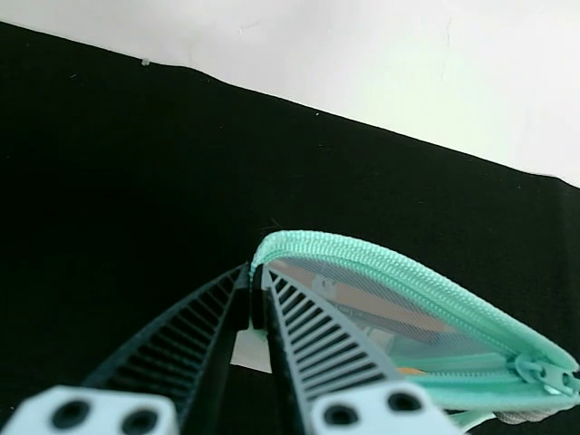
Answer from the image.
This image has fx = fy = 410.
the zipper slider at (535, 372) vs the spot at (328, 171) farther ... The spot at (328, 171).
